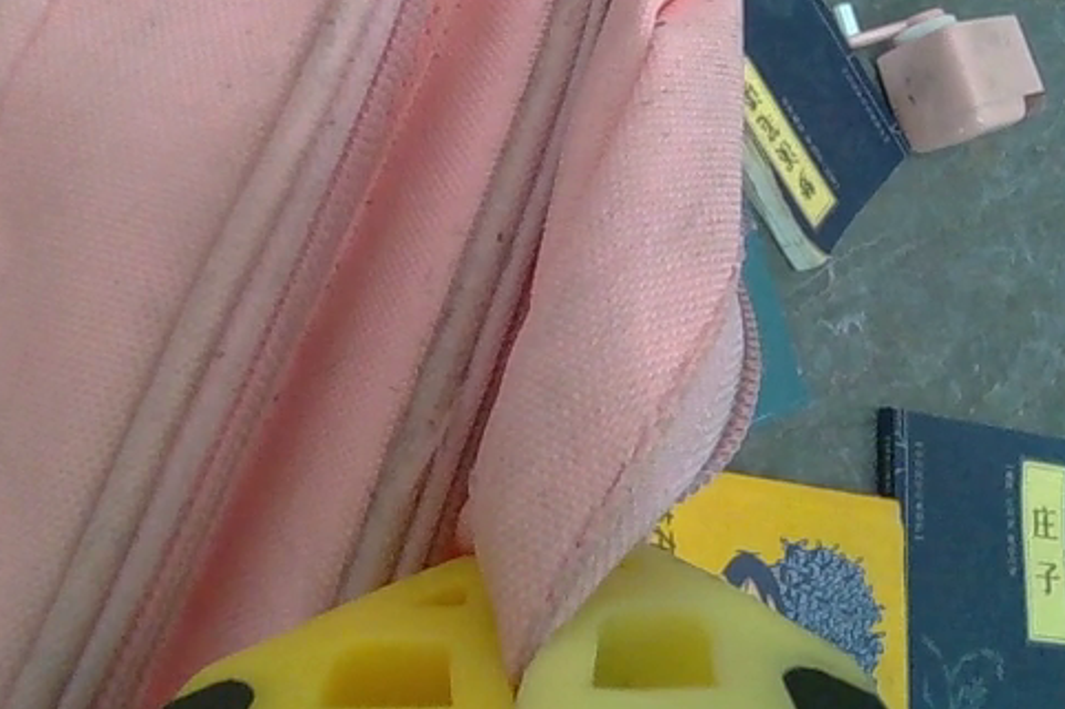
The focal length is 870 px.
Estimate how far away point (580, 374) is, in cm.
7.7
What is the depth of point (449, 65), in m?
0.109
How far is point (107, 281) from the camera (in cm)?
10.2
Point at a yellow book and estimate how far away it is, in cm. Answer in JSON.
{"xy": [812, 548], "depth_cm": 39.8}
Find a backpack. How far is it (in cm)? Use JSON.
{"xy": [277, 67], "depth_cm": 10.6}
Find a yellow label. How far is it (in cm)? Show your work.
Position in the image: (1041, 480)
Opposite edges: (1042, 461), (1052, 644)
Span in the image = sqrt((1052 - 1042)^2 + (644 - 461)^2) = 183 px
Actual span ≈ 9.4 cm
Distance from the camera = focal length * actual span / span in the image = 870 * 9.4 / 183 = 44.7 cm
